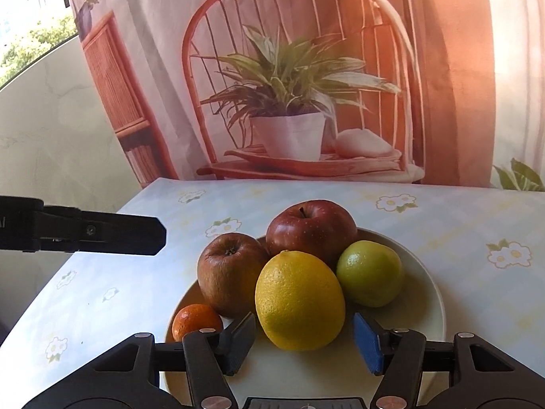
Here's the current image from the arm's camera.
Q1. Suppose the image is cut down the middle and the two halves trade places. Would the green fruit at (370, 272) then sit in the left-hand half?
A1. yes

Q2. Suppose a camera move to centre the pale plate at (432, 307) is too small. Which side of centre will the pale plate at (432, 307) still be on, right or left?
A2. right

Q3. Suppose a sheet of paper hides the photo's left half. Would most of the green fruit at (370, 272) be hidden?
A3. no

